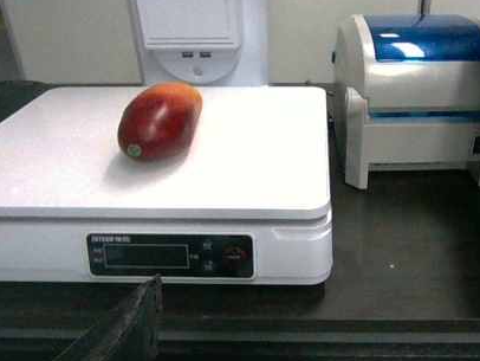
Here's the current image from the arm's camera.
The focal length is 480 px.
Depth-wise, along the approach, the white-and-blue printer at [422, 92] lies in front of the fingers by 16.0 inches.
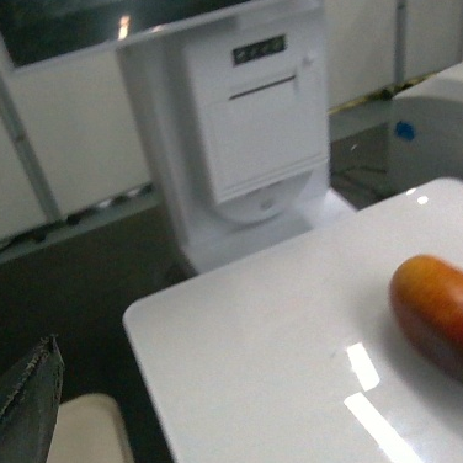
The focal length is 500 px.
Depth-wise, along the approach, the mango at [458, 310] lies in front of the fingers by 6.4 inches.
